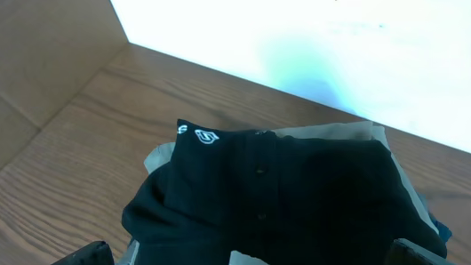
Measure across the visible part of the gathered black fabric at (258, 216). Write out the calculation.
Real size ≈ 23.7 cm
Opposite edges: (123, 216), (419, 216)
Size in pixels = 419 - 123 = 296 px
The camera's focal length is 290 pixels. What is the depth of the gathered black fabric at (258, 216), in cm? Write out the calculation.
Depth = focal length × real size / size in pixels = 290 × 23.7 / 296 = 23.2 cm
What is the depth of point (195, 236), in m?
0.223
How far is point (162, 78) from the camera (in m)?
0.479
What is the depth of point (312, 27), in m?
0.346
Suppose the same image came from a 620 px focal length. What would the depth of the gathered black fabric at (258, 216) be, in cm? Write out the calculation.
Depth = focal length × real size / size in pixels = 620 × 23.7 / 296 = 49.6 cm
